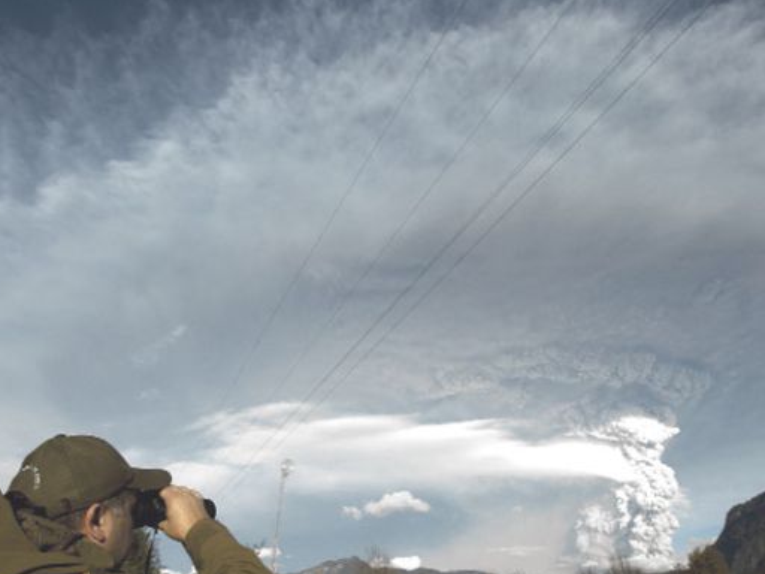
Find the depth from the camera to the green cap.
Around 97.6 cm
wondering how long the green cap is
Around 25.0 cm
